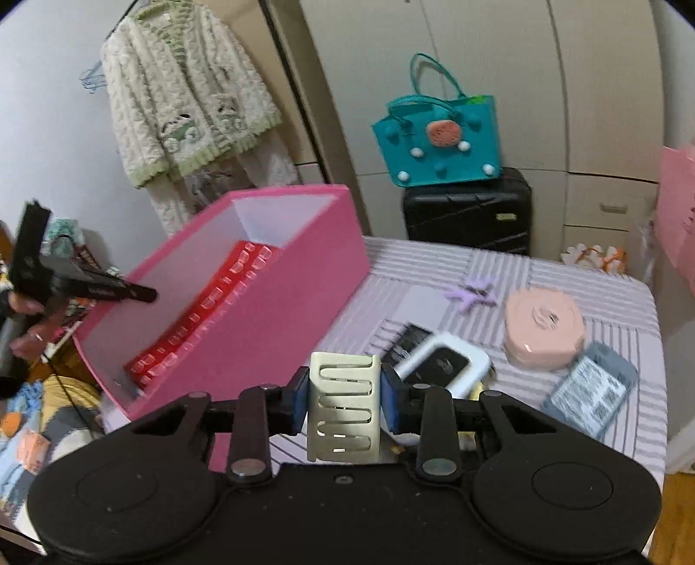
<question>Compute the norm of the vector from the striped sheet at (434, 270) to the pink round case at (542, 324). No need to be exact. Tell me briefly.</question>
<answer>Around 6 inches, point to point.</answer>
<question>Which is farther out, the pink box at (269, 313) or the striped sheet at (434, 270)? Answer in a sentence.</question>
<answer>I'd go with the striped sheet.</answer>
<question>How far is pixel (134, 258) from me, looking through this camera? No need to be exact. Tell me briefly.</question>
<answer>53 inches or so.</answer>
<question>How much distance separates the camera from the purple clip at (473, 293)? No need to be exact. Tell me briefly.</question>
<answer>Somewhere near 12 inches.</answer>
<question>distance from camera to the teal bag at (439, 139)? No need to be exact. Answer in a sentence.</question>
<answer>It's roughly 26 inches from the lens.</answer>
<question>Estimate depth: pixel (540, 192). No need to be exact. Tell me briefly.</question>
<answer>33 inches.</answer>
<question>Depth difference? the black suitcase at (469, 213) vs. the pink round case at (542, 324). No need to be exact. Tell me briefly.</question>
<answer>Around 21 inches, I think.</answer>
